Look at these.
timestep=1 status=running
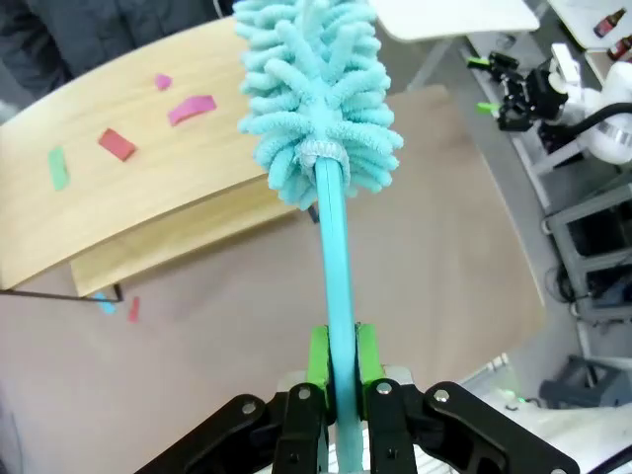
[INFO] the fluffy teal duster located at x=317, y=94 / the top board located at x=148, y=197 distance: 22.5 cm
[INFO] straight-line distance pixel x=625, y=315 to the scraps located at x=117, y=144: 202.3 cm
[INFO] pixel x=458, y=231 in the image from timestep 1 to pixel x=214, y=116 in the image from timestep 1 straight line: 55.0 cm
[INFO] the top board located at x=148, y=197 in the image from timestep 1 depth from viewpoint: 29.7 cm
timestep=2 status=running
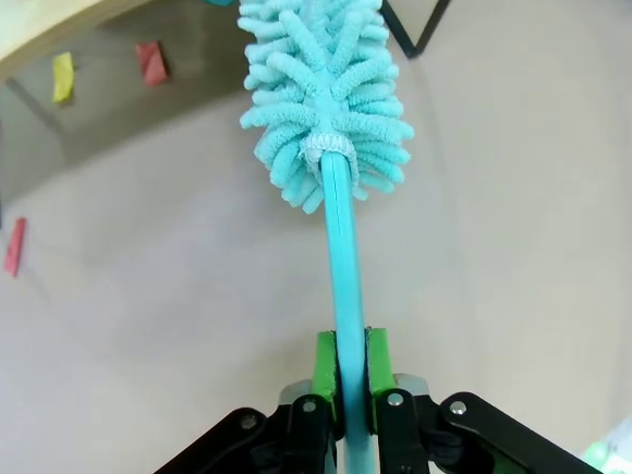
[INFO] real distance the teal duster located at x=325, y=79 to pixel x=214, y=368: 22.1 cm
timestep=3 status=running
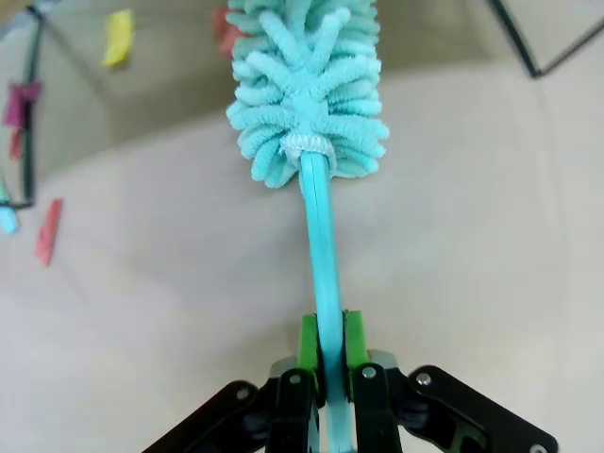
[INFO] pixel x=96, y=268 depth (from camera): 20.1 cm
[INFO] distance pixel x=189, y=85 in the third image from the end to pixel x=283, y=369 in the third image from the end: 48.9 cm
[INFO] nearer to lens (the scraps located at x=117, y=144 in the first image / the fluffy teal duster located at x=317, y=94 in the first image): The fluffy teal duster
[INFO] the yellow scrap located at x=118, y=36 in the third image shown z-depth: 20.7 cm
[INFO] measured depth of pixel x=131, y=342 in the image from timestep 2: 27.2 cm
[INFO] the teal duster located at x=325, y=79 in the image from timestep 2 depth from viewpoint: 13.5 cm
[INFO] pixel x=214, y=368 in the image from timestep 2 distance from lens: 27.4 cm
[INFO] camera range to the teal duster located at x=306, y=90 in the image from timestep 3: 13.2 cm
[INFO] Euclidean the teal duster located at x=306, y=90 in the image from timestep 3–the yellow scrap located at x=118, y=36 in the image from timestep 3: 18.9 cm
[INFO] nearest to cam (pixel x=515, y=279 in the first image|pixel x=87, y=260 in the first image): Pixel x=87, y=260 in the first image
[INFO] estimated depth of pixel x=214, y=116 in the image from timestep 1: 31.8 cm
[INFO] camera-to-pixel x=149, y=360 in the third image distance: 19.8 cm
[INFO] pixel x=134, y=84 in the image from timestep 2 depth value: 29.7 cm
